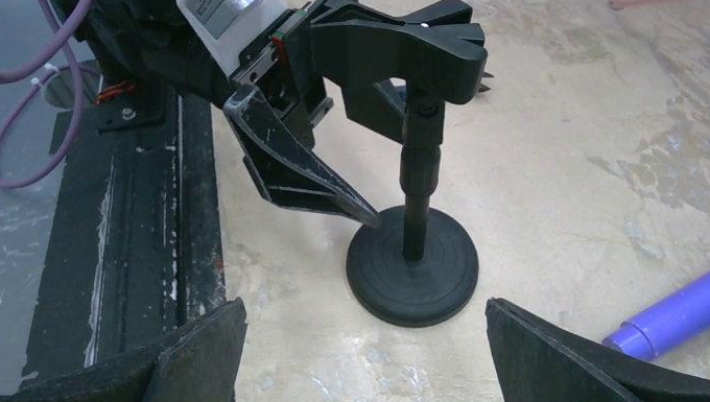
Relative to the camera, is the surface at (680,166) farther off than the surface at (530,57)? -> No
Distance of the surface at (667,54) from the lens? A rough figure will do. -> 534 millimetres
Which is the closer of the two, the surface at (502,270) or the surface at (51,113)? -> The surface at (502,270)
How far back from the lens is the surface at (110,27)? A rough figure will do. -> 357 millimetres
is the surface at (240,290) further away than 680 millimetres from cam -> No
what's the real distance the surface at (680,166) to the surface at (51,113)
A rough figure will do. -> 671 millimetres
How much is the distance from the surface at (240,290) to the surface at (110,27)? A rough figure will do. -> 232 millimetres
